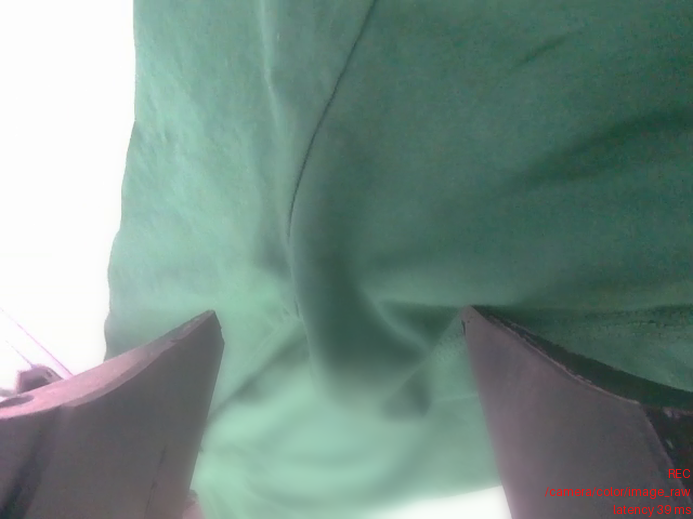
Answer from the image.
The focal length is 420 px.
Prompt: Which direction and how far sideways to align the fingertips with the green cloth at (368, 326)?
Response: Right: 1.1 cm.

